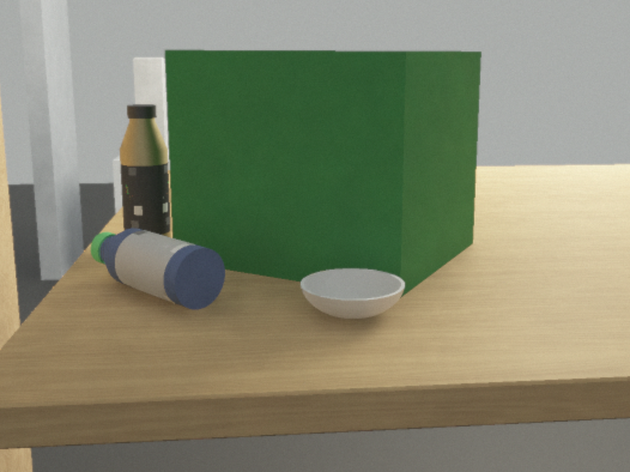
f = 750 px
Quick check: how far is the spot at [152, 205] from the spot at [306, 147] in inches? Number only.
8.5
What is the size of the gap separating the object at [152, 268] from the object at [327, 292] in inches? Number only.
2.6
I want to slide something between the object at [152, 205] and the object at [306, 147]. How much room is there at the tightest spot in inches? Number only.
1.7
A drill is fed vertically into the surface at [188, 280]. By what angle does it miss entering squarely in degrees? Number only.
90
